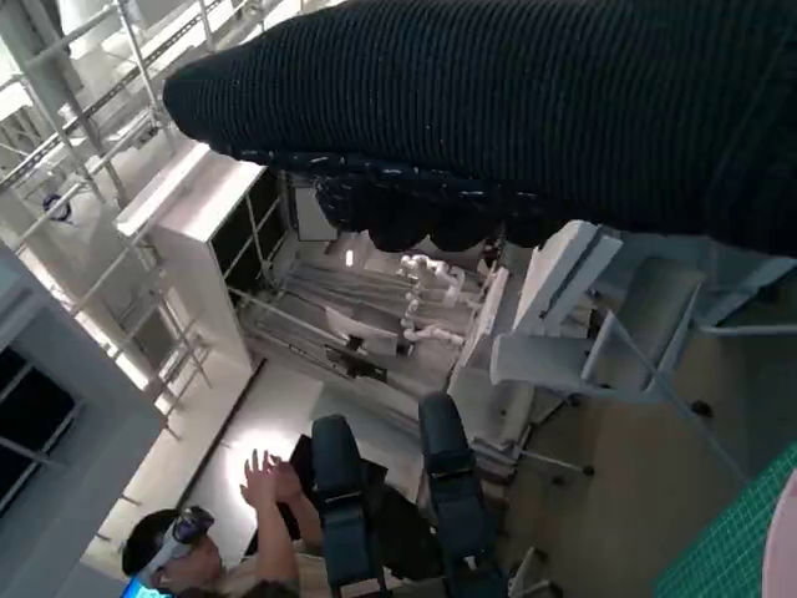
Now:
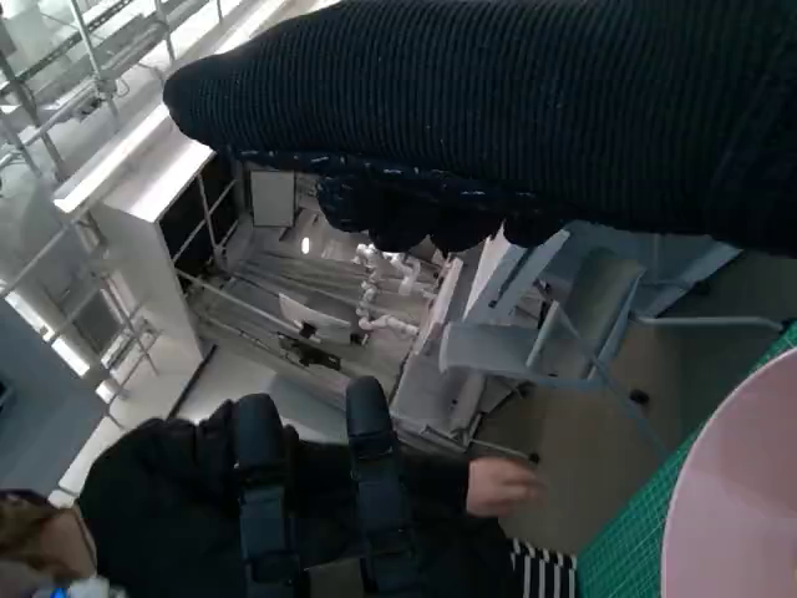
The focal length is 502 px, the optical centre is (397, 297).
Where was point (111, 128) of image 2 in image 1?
[167, 154]
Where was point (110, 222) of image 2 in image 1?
[166, 242]
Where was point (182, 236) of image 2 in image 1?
[232, 253]
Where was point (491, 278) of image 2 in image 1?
[542, 288]
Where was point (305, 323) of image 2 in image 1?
[352, 335]
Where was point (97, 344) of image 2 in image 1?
[155, 359]
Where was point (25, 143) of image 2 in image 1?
[91, 173]
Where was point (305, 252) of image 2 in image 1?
[349, 265]
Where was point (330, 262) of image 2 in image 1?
[374, 274]
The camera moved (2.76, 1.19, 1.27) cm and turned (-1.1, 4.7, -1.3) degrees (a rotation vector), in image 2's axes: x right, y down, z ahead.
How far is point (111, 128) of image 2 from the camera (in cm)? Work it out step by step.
Match in image 1: (167, 154)
Lens distortion: small
With the camera's turn undone = (167, 154) rotated by (1.1, -4.7, 1.3) degrees = (117, 131)
Disparity in x = 117 − 111 = 6 px, too small to triangulate
Estimated depth ≈ 295.5 cm
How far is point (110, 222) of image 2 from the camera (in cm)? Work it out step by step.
Match in image 1: (166, 242)
Lens distortion: small
With the camera's turn undone = (166, 242) rotated by (1.1, -4.7, 1.3) degrees = (115, 224)
Disparity in x = 115 − 110 = 5 px, too small to triangulate
Estimated depth ≈ 320.7 cm
